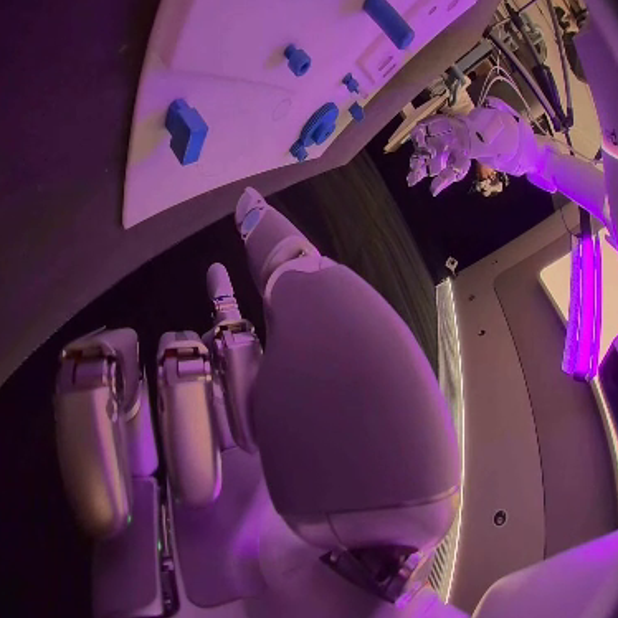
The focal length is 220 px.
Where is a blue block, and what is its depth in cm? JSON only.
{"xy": [185, 124], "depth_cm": 9.3}
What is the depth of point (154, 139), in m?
0.105
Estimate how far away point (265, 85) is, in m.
0.134
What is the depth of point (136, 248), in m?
0.192
